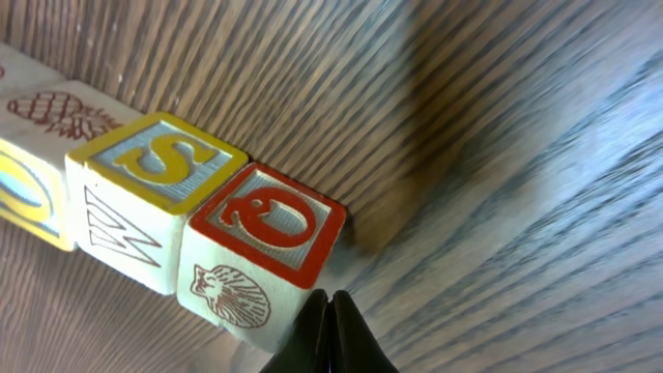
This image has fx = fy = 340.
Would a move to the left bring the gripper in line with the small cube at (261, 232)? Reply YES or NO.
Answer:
YES.
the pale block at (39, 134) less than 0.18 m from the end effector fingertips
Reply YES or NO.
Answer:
YES.
